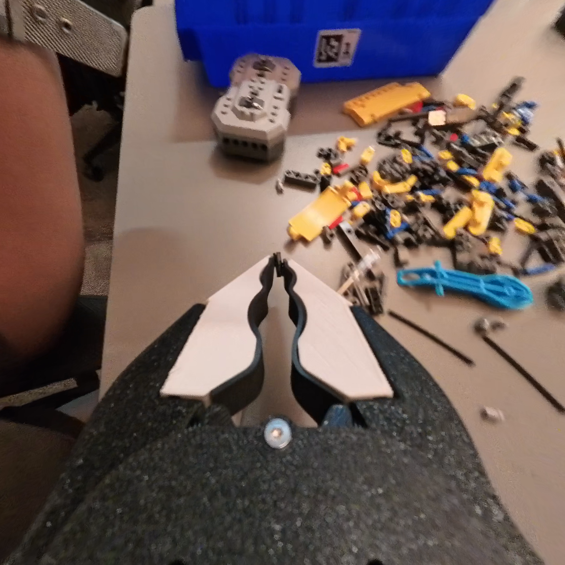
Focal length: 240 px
Question: What depth would a depth sensor at the camera report for the surface at x=161, y=131?
Answer: 9.1 inches.

Question: What depth would a depth sensor at the camera report for the surface at x=423, y=9?
Answer: 8.4 inches.

Question: From this vantage point, how far off is the surface at x=128, y=355?
Answer: 6.3 inches.

Question: how far away is the surface at x=387, y=63 from the camera in this shot
Answer: 10.0 inches.

Question: Which sits further from the lens, the surface at x=457, y=60 or the surface at x=391, y=372?
Answer: The surface at x=457, y=60.

Question: How far is the surface at x=57, y=343 from me, looking through this camera?
Answer: 8.2 inches.

